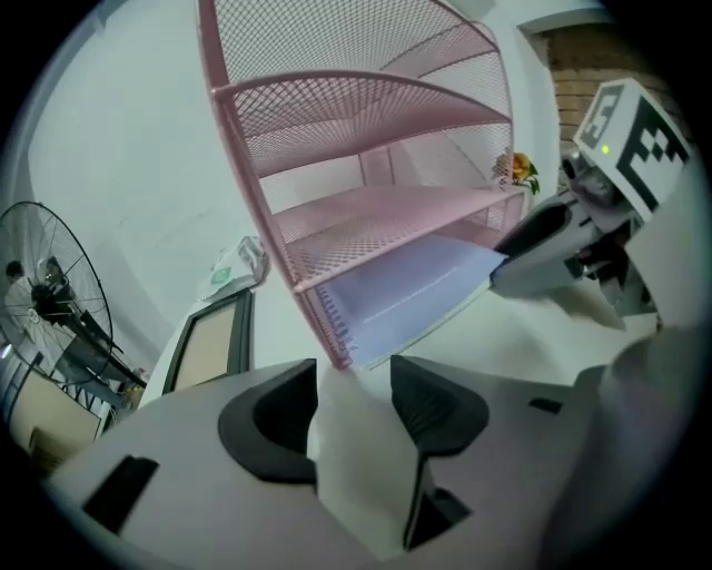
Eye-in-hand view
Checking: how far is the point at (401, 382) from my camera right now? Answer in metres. 0.080
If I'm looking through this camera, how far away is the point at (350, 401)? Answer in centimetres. 9.7
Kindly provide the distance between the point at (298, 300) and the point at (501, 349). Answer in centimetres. 14.1
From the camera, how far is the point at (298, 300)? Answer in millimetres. 72
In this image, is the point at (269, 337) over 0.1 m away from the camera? yep
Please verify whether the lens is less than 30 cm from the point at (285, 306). yep
